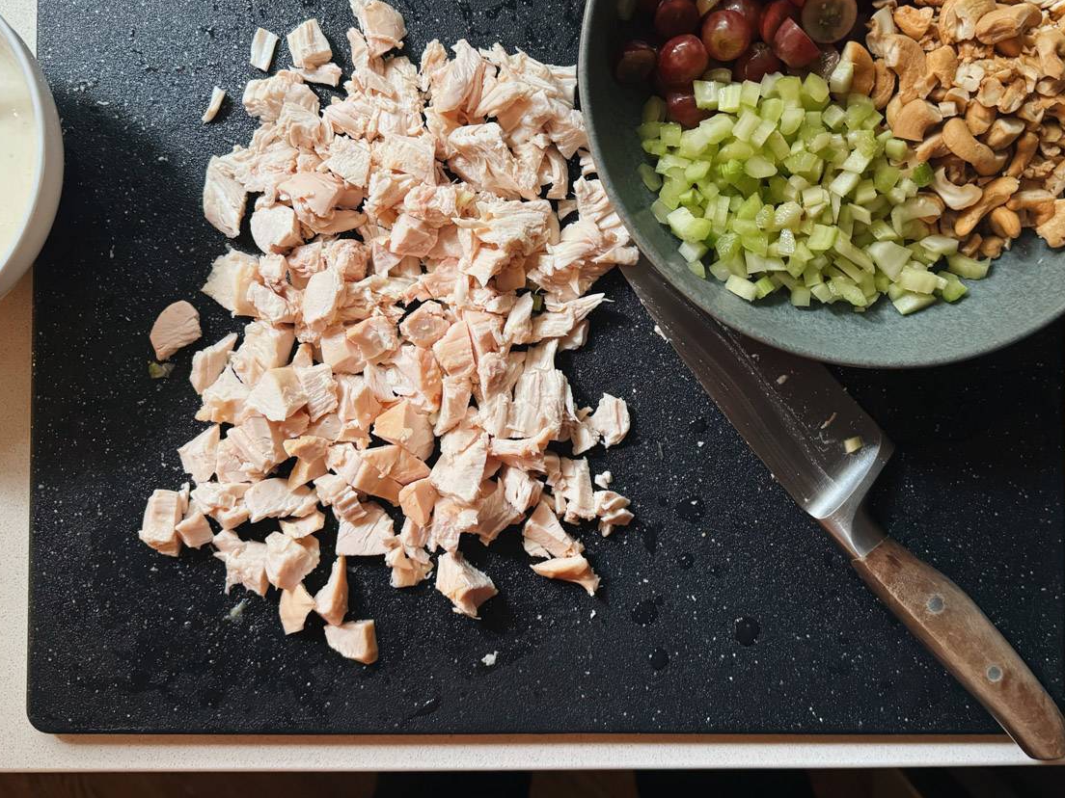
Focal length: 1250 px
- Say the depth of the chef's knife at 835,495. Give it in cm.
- 50.4 centimetres.
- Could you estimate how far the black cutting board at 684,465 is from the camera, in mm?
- 516 millimetres.
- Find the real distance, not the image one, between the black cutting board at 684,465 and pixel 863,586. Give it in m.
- 0.089 metres.
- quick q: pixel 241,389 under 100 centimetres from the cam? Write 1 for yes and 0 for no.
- 1
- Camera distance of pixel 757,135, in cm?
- 47.1 centimetres.
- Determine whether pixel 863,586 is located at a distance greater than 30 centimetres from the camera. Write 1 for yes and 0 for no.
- 1
